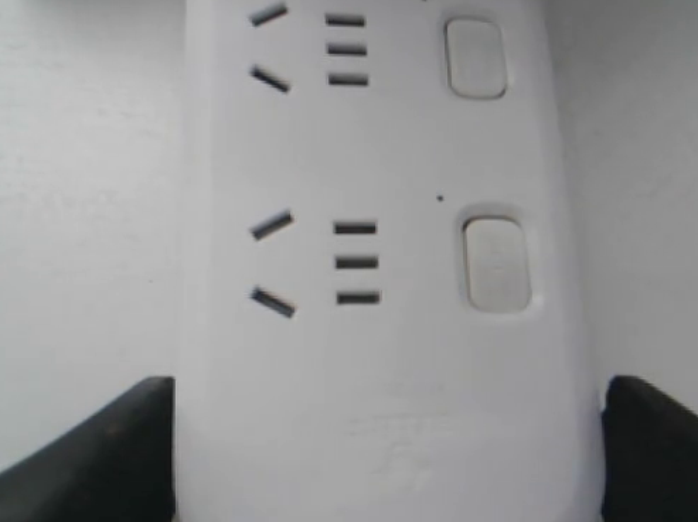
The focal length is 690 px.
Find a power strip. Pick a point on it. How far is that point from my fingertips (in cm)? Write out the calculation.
Where the fingertips would meet: at (397, 455), depth ~ 12.0 cm
Power strip: at (388, 403), depth ~ 11.4 cm
Ahead = object depth - fingertip depth = 11.4 - 12.0 = -0.6 cm
Right of the fingertips ~ -0.2 cm
Down from the fingertips ~ -1.0 cm
Distance = sqrt(ahead**2 + right**2 + down**2) = sqrt((-0.6)**2 + (-0.2)**2 + (-1.0)**2) = 1.2 cm
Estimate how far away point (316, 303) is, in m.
0.118
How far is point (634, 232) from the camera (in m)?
0.162
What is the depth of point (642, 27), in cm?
17.8
